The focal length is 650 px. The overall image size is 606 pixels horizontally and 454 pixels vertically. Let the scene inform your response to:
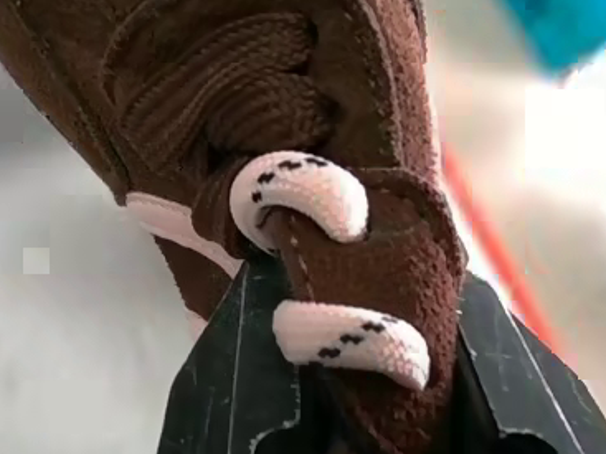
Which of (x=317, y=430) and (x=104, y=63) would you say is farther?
(x=104, y=63)

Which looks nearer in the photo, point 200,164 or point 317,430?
point 317,430

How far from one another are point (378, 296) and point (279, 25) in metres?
0.035

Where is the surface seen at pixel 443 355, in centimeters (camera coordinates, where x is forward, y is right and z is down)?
(6.8, 1.5, 1.4)

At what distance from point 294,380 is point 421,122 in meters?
0.035

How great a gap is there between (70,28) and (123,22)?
0.42 inches

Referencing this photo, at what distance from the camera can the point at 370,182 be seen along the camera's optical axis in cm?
7.4

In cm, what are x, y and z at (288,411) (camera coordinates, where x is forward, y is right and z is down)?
(6.1, -0.1, 1.7)

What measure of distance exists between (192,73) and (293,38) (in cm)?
1.4

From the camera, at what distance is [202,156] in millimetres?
86

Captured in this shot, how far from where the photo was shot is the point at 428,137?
8.0 cm

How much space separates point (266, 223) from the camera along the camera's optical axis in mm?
78

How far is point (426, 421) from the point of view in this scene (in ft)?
0.217

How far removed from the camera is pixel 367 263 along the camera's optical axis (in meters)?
0.070

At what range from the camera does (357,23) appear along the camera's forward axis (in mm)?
77

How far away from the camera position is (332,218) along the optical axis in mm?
70

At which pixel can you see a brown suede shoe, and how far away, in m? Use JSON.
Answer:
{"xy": [200, 32], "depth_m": 0.083}
